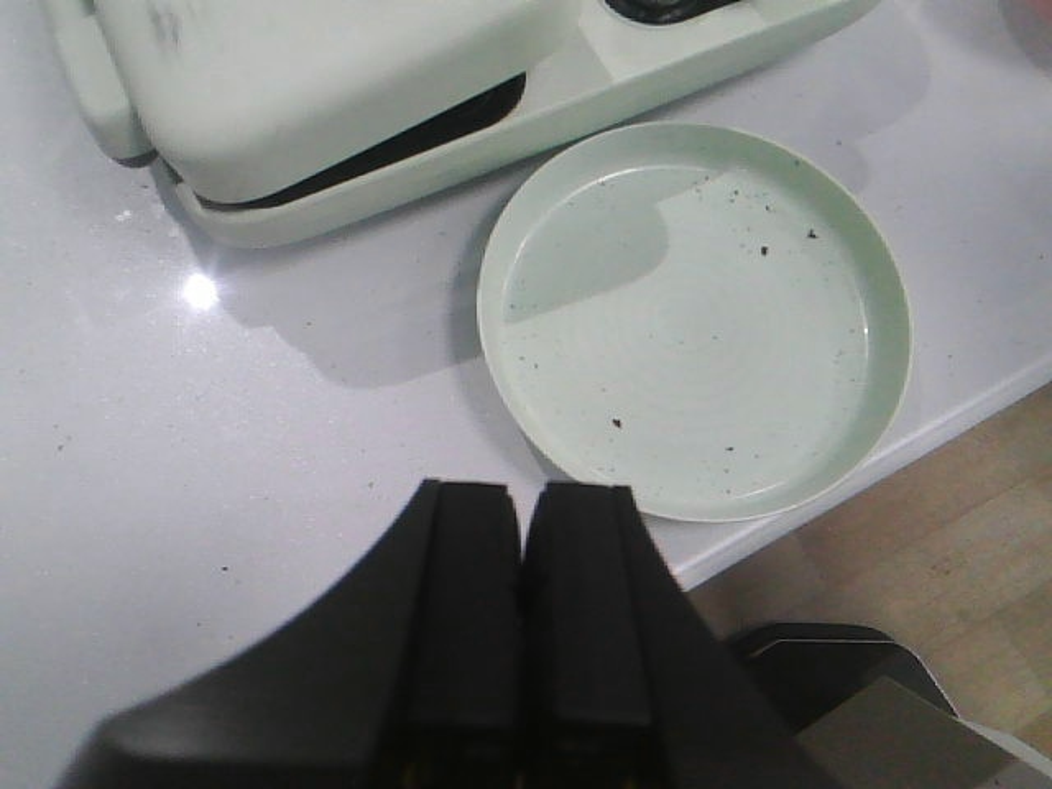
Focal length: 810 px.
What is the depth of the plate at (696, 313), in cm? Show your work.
True span ≈ 18.8 cm
Opposite edges: (479, 322), (909, 322)
Span in the image = 909 − 479 = 430 px
Distance = focal length × true span / span in the image = 810 × 18.8 / 430 = 35.4 cm
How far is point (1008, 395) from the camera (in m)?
0.36
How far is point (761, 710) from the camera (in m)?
0.07
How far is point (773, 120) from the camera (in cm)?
41.0
